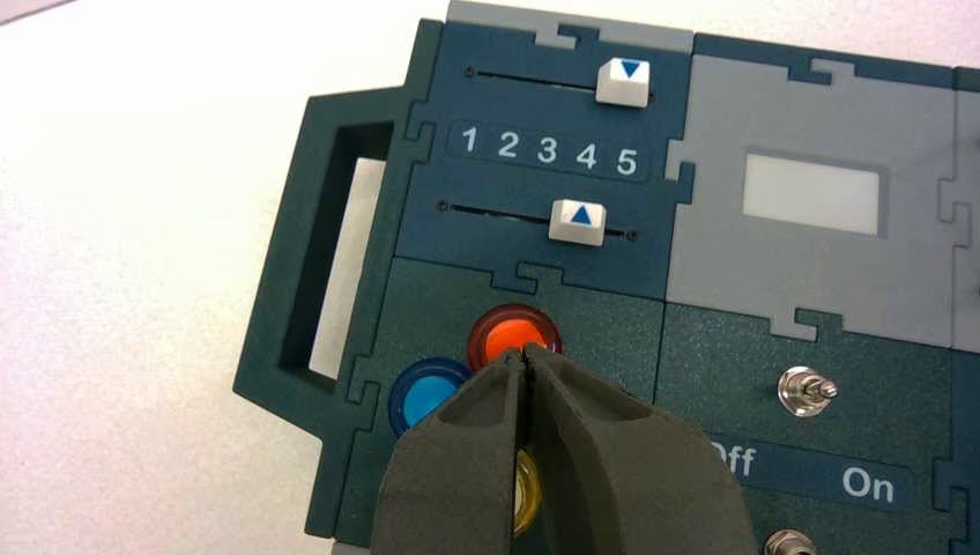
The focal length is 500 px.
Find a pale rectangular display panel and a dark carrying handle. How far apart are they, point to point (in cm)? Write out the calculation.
Pale rectangular display panel: at (811, 194), depth ≈ 18.5 cm
Dark carrying handle: at (295, 248), depth ≈ 18.8 cm
Difference in the image plane ≈ 19.4 cm
Depth difference = 18.8 - 18.5 = 0.3 cm
Distance = √(difference in the image plane² + depth difference²) = √(19.4² + 0.3²) = 19.4 cm
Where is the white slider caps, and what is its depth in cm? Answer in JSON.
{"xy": [577, 223], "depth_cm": 17.0}
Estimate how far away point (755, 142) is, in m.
0.189
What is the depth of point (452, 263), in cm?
18.4
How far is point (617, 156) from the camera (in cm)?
18.9
